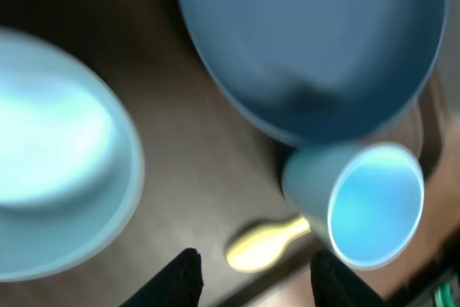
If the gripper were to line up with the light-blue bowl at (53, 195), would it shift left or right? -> left
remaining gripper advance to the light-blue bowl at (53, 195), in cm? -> 8.7 cm
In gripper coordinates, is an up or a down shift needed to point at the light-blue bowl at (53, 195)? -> down
